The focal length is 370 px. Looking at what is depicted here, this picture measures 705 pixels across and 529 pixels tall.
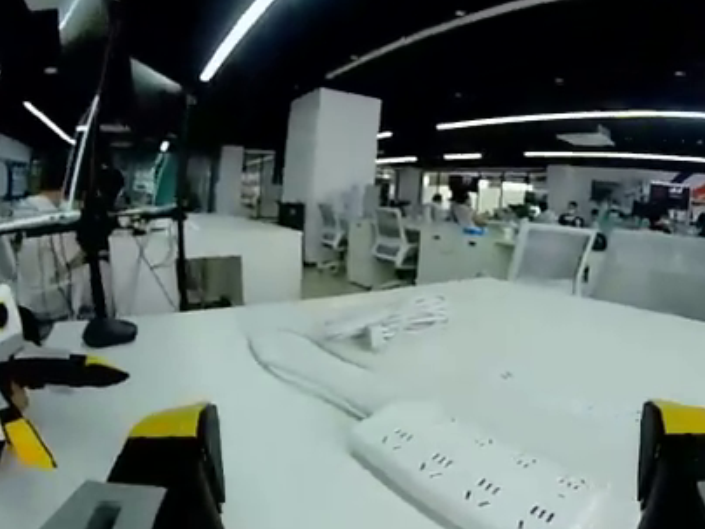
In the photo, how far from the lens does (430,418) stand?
0.31m

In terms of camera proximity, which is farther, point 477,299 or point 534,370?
point 477,299

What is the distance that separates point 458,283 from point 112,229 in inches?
75.75

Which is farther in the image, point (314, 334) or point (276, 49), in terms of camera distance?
point (276, 49)

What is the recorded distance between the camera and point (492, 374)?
452 millimetres

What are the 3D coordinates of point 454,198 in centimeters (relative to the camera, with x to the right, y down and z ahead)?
(126.0, -83.2, 443.6)

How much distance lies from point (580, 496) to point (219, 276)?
2.49m

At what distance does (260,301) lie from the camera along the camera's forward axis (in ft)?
7.31

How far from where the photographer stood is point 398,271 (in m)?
3.65

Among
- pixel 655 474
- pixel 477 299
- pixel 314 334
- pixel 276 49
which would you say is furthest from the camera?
pixel 276 49

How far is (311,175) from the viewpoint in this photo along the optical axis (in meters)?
4.66

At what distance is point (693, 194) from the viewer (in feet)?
9.42

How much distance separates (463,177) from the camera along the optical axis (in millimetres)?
4453

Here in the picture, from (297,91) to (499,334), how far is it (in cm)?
542.8

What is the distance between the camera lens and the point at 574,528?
15.8cm

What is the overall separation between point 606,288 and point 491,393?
0.83 meters

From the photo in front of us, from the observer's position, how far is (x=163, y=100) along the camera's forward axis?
149.1 cm

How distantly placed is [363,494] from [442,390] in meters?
0.20

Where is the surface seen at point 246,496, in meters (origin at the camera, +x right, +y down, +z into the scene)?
(-0.092, 0.179, 0.241)

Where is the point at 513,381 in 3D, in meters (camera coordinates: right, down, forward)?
(0.201, 0.154, 0.426)

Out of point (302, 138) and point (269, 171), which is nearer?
point (302, 138)

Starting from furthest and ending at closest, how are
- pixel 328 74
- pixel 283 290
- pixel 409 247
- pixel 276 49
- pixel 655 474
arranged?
pixel 328 74, pixel 276 49, pixel 409 247, pixel 283 290, pixel 655 474

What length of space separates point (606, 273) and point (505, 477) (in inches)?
40.33
